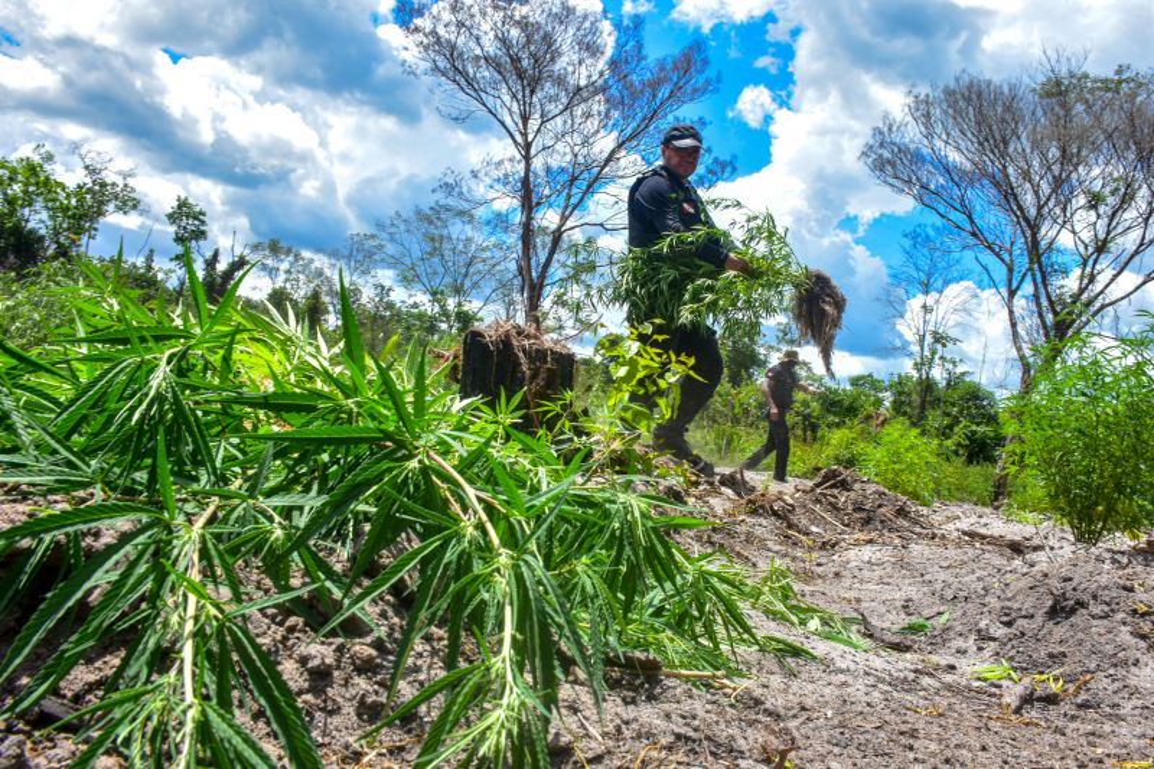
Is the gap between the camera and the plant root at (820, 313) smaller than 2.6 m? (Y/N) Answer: N
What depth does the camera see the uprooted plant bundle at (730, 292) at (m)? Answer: 4.02 m
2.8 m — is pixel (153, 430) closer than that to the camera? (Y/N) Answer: Y
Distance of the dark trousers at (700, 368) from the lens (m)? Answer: 4.63 m
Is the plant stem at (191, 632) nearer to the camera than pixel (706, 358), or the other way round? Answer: the plant stem at (191, 632)
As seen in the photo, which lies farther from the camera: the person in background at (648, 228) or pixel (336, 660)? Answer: the person in background at (648, 228)
